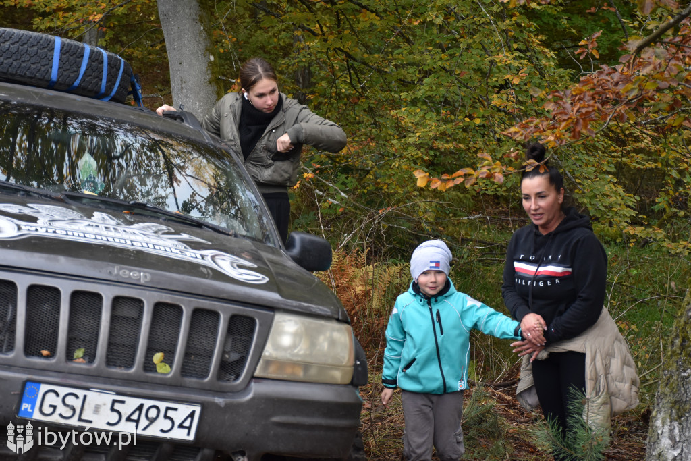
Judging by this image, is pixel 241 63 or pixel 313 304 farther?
pixel 241 63

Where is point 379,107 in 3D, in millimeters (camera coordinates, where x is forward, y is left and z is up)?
(9016, -460, 1657)

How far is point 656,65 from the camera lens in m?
3.34

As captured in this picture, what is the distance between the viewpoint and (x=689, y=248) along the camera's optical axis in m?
6.21

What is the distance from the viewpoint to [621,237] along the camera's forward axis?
764 cm

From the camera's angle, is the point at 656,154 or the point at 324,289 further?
the point at 656,154

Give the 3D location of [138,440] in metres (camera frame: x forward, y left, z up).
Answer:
(2.30, 0.71, -0.72)

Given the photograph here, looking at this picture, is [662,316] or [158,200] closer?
[158,200]

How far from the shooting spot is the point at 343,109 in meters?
9.33

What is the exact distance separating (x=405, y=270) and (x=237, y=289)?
13.8ft

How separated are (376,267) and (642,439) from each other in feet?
9.11

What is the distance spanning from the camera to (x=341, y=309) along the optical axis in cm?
280

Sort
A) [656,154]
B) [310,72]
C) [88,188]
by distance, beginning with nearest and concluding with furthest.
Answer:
[88,188] → [656,154] → [310,72]

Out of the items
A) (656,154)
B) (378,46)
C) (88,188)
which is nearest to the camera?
(88,188)

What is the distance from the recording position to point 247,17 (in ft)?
46.9

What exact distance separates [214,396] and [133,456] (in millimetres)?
346

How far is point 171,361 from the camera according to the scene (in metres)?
2.39

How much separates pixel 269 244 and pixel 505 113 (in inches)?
214

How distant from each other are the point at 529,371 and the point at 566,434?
420mm

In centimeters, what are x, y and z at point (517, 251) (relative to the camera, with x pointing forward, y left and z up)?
(362, -93, -11)

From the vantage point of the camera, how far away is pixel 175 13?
7145 millimetres

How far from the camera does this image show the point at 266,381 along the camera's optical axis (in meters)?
2.47

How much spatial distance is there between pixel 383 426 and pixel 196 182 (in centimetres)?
211
